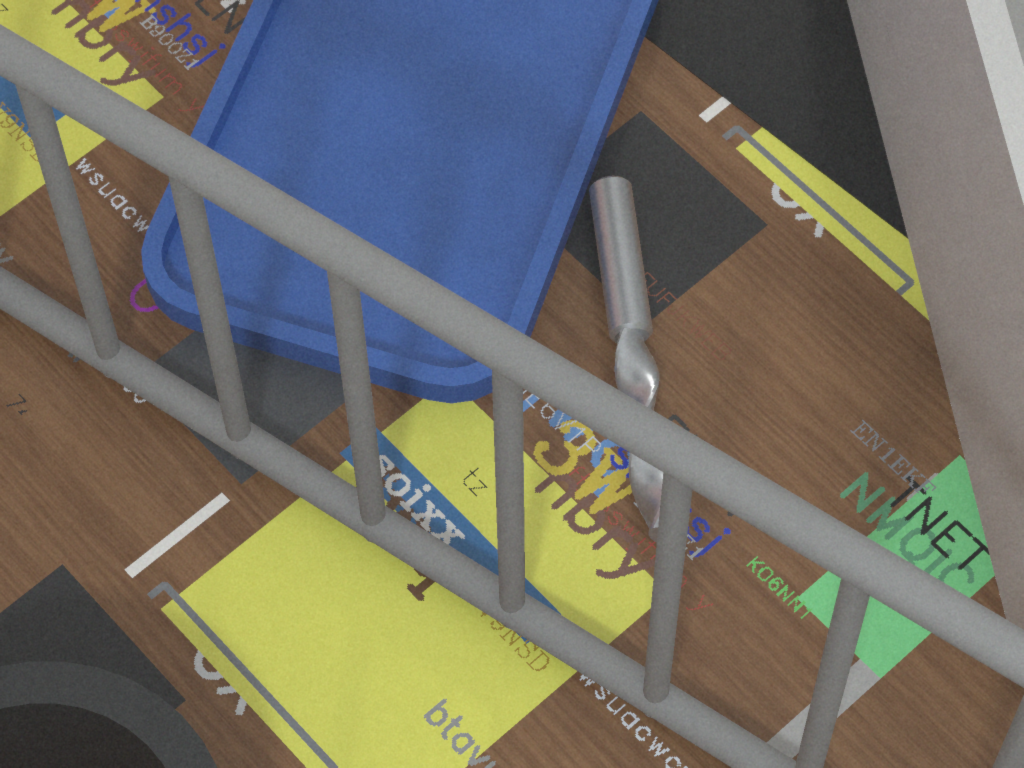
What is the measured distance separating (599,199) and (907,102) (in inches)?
3.63

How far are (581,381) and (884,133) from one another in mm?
243

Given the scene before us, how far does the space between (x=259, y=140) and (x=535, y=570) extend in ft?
0.525

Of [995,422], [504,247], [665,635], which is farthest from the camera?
[504,247]

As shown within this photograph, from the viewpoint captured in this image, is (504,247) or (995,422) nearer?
(995,422)

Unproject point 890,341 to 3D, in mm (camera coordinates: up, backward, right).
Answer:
(12, -783, 108)

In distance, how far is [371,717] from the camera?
0.732m

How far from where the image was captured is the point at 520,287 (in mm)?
788

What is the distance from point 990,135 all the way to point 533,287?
15.1 centimetres

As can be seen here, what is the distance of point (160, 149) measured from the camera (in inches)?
24.76

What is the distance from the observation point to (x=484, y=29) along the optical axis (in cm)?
83.0

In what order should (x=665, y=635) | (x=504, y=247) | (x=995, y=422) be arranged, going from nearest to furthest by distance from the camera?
(x=665, y=635) < (x=995, y=422) < (x=504, y=247)

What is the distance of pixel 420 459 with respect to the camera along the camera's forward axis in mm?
767

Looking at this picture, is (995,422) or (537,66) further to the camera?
(537,66)

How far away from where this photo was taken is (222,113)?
2.654ft

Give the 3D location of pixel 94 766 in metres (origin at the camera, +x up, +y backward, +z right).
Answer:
(-0.101, -0.723, -0.110)

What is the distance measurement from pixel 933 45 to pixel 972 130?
0.039 meters

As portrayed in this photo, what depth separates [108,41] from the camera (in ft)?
2.734

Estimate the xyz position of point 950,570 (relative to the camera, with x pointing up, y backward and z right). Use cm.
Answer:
(-5.1, -75.0, 12.0)

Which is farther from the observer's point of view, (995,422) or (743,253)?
(743,253)

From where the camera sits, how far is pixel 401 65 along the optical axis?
2.704ft

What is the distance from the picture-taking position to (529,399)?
2.544 feet

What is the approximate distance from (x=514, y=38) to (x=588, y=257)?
78 millimetres
